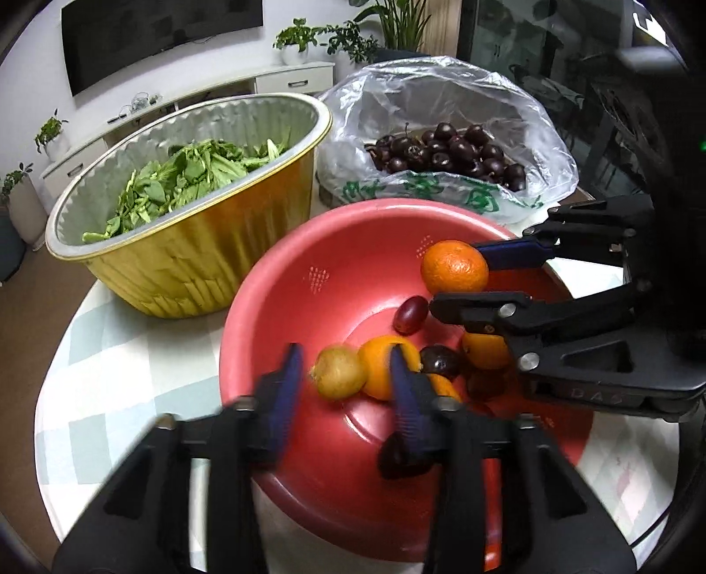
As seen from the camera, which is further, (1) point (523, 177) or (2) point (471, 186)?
(1) point (523, 177)

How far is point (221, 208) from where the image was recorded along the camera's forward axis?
0.121 metres

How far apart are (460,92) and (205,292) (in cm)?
31.0

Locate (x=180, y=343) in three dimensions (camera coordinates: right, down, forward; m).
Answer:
(-0.121, 0.042, 0.171)

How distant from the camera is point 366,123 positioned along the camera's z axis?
0.249m

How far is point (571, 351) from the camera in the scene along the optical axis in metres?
0.064

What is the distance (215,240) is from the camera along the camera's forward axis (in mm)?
136

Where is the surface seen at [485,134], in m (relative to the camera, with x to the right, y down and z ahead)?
(0.170, -0.183, 0.263)

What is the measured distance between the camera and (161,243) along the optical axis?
114 mm

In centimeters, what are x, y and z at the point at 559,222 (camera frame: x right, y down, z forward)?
(11.9, -3.5, 11.5)

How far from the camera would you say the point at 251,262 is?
167 mm

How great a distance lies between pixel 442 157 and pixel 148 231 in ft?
0.877

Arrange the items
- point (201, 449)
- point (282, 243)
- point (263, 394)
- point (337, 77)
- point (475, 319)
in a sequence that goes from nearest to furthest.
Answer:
point (201, 449) < point (263, 394) < point (475, 319) < point (282, 243) < point (337, 77)

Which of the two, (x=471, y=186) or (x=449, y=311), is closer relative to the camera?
(x=449, y=311)

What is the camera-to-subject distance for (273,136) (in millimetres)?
249

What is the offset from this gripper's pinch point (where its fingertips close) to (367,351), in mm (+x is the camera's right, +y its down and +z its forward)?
(12, 0, 9)

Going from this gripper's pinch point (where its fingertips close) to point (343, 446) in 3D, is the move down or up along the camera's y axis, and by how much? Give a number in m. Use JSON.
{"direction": "down", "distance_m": 0.051}

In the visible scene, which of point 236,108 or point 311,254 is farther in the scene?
point 236,108

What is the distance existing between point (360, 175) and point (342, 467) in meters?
0.182

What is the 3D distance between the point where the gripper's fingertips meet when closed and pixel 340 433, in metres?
0.047

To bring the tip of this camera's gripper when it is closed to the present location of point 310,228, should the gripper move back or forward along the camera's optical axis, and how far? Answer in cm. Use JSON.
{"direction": "forward", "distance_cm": 2.5}

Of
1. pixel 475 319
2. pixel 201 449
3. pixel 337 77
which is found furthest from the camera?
pixel 337 77

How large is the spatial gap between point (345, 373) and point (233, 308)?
2.38 inches

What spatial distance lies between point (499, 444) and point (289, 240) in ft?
0.450

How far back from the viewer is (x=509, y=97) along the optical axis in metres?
0.185

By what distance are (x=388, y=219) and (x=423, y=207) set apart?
0.083ft

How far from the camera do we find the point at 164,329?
177mm
